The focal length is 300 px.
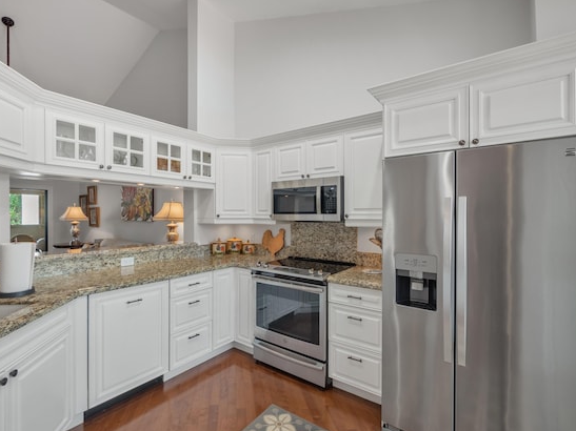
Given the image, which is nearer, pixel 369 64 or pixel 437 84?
pixel 437 84

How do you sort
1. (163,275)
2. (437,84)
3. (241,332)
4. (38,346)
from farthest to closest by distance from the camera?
(241,332)
(163,275)
(437,84)
(38,346)

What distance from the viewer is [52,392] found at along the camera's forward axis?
1595mm

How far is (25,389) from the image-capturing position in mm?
1377

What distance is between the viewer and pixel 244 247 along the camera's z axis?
3.67m

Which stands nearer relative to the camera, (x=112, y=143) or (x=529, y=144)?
(x=529, y=144)

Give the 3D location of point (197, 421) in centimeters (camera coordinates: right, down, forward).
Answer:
(-63, 142, 201)

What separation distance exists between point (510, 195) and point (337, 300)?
1.33 m

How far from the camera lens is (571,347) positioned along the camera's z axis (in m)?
1.46

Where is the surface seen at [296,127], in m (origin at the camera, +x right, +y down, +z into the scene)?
(0.08, -0.98, 3.42)

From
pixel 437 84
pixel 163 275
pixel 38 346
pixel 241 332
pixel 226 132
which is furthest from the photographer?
pixel 226 132

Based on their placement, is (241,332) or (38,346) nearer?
(38,346)

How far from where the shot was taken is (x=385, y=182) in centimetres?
195

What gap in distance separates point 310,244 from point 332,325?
1.04 metres

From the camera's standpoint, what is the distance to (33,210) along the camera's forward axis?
623cm

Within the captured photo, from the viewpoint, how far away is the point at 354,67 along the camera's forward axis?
3.10m

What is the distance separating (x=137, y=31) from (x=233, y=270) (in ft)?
11.9

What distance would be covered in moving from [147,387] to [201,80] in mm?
3075

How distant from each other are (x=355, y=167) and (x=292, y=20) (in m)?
1.98

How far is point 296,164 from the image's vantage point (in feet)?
9.99

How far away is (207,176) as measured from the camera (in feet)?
10.8

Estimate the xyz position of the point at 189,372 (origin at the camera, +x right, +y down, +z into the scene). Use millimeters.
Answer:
(-891, 1410, 2623)

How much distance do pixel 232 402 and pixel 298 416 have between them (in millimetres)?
516
